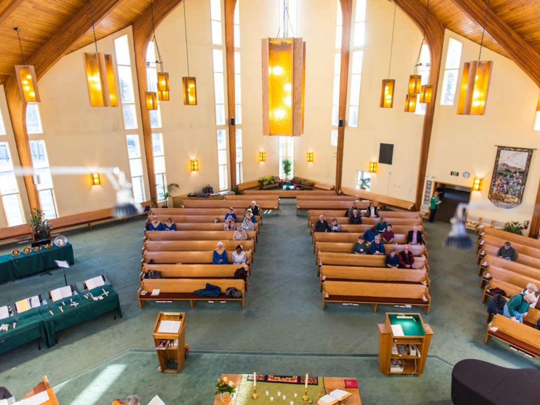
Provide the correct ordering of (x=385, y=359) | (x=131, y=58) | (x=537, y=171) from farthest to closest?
(x=131, y=58)
(x=537, y=171)
(x=385, y=359)

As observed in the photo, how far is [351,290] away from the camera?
24.0 feet

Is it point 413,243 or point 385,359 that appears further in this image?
point 413,243

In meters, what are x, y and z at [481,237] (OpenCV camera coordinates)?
(6.42, 1.08, 10.30)

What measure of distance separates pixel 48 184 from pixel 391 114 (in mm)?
12686

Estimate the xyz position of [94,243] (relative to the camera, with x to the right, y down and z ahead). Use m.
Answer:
(-5.55, 1.30, 11.18)

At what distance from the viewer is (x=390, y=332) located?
5.34 metres

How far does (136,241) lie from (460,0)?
11.6 meters

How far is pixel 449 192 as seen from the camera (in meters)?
13.2

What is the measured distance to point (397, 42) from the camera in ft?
42.8

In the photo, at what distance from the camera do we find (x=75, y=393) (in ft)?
17.7

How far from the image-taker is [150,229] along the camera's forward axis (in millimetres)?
10385

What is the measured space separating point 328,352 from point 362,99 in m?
11.2

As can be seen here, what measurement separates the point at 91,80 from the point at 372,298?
6.66 meters

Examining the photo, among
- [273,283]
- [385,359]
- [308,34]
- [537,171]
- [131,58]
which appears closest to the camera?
[385,359]

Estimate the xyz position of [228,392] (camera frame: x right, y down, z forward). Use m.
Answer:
(-0.53, 2.48, 4.54)

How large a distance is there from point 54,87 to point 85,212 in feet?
13.8

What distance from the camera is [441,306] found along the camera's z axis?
7587 mm

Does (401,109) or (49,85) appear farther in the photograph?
(401,109)

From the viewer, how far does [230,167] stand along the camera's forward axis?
52.8 feet

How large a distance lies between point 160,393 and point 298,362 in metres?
2.23

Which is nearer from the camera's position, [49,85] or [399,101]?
[49,85]

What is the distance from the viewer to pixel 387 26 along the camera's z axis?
13.2 m
